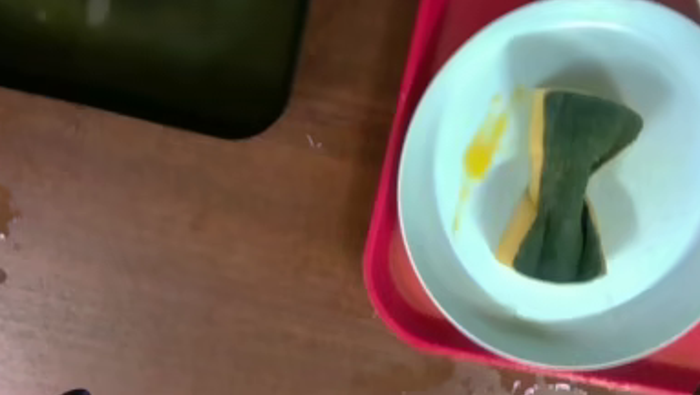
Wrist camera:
The 3D distance between pixel 699,216 and pixel 662,258 comes to 3 centimetres.
The vector from pixel 55,178 to pixel 567,50 has a length of 27 centimetres.
Seen from the camera, pixel 174,213 lies at a depth of 31 centimetres.
The distance from the camera to pixel 662,258 is 30 centimetres.
The depth of pixel 52,83 is 30 centimetres.
